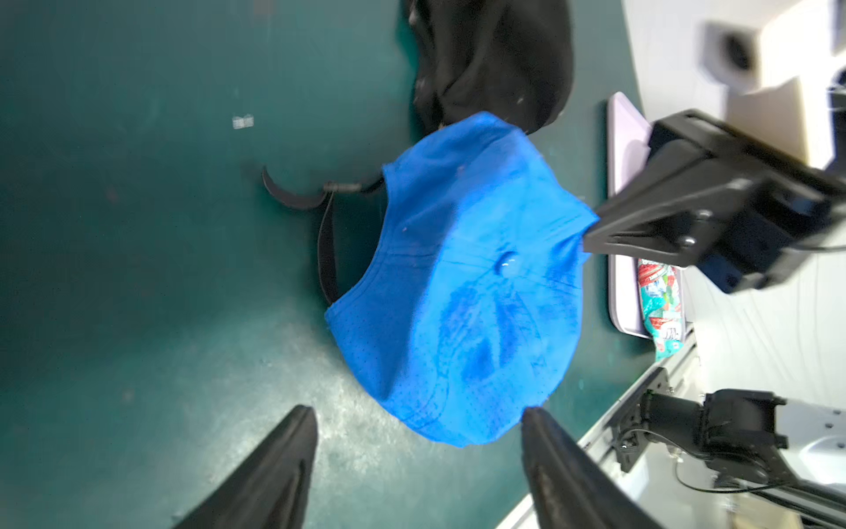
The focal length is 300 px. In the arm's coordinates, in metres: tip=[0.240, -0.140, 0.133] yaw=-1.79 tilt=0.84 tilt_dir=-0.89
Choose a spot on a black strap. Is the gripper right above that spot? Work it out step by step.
Black strap: at (304, 203)
Going straight down, the gripper lands at: (311, 363)
Gap right in the image ≈ -0.010 m
Gap up in the image ≈ 0.099 m
Image right, in the arm's axes = (cos(yaw), sin(yaw)) = (cos(-1.79), sin(-1.79)) = (-0.217, -0.976)
Image up, in the arm's axes = (-sin(yaw), cos(yaw)) = (0.976, -0.217)
Move = gap right × image right + gap up × image up = -0.010 × (-0.217, -0.976) + 0.099 × (0.976, -0.217) = (0.099, -0.012) m
Goal = tip + move = (0.240, -0.140) + (0.099, -0.012) = (0.339, -0.152) m
Length of the move = √(0.099² + (-0.012)²) = 0.100 m
Lined up (within 0.02 m)? 0.100 ≥ 0.02, so no
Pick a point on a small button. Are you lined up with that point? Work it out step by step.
Small button: at (506, 267)
Going straight down, the gripper lands at: (311, 363)
Gap right in the image ≈ 0.053 m
Gap up in the image ≈ 0.051 m
Image right, in the arm's axes = (cos(yaw), sin(yaw)) = (cos(-1.79), sin(-1.79)) = (-0.217, -0.976)
Image up, in the arm's axes = (-sin(yaw), cos(yaw)) = (0.976, -0.217)
Move = gap right × image right + gap up × image up = 0.053 × (-0.217, -0.976) + 0.051 × (0.976, -0.217) = (0.038, -0.063) m
Goal = tip + move = (0.240, -0.140) + (0.038, -0.063) = (0.278, -0.203) m
Length of the move = √(0.038² + (-0.063)²) = 0.074 m
Lined up (within 0.02 m)? 0.074 ≥ 0.02, so no
